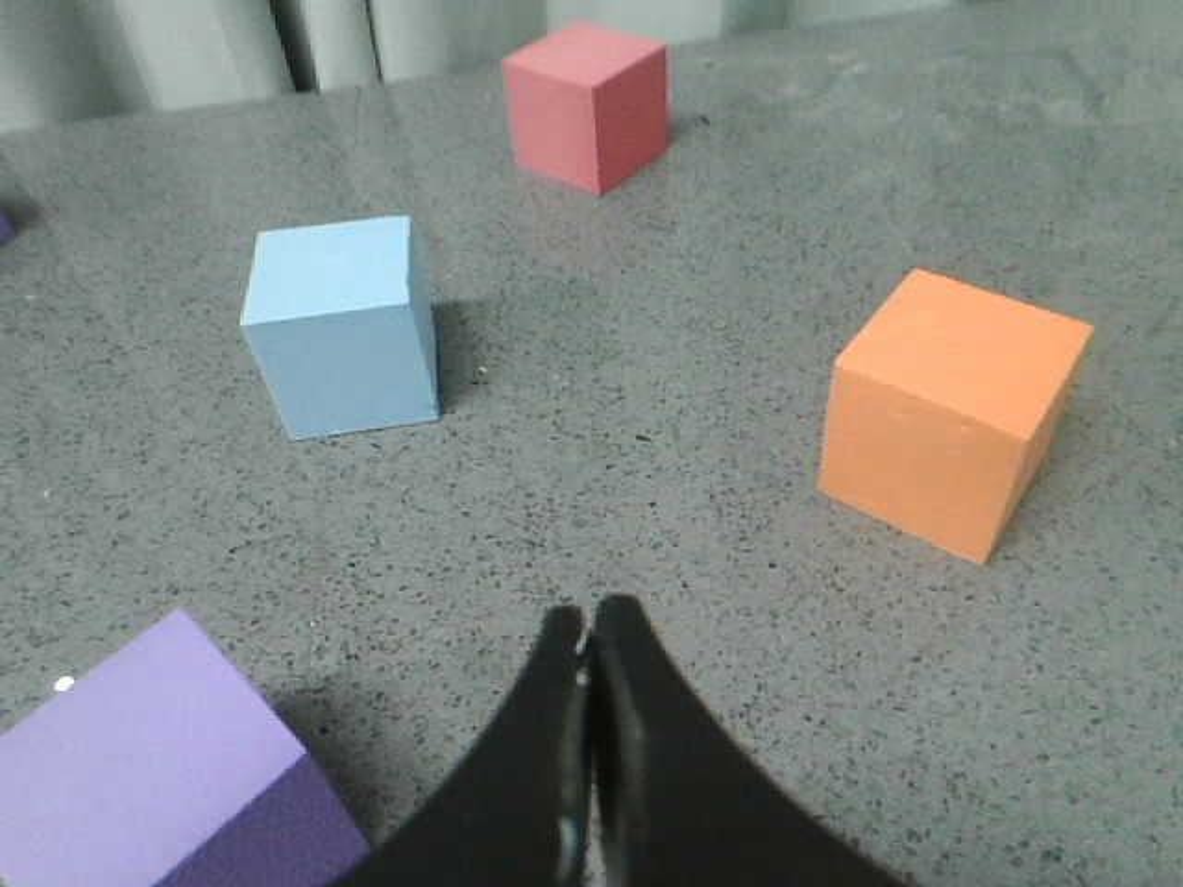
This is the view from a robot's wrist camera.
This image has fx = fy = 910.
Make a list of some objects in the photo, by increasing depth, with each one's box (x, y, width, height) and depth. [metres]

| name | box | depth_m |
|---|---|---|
| purple cube | [0, 610, 368, 277] | 0.207 |
| orange cube | [821, 270, 271, 294] | 0.268 |
| light blue cube | [240, 216, 200, 224] | 0.328 |
| red cube | [503, 22, 166, 172] | 0.448 |

